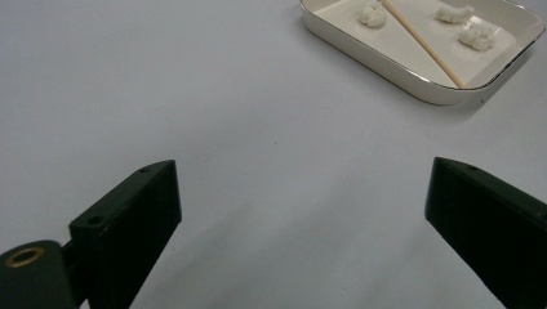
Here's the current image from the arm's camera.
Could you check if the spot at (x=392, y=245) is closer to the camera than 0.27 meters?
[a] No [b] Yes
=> [b] Yes
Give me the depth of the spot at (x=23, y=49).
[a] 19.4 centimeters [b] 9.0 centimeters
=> [a] 19.4 centimeters
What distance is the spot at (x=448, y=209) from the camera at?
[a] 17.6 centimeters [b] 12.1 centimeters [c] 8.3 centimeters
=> [c] 8.3 centimeters
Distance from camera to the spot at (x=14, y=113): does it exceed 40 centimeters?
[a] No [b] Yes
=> [a] No
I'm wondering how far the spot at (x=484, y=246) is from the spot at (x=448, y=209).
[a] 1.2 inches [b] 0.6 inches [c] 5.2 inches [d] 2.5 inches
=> [b] 0.6 inches
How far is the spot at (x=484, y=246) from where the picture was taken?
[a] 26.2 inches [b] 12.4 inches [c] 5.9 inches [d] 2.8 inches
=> [d] 2.8 inches
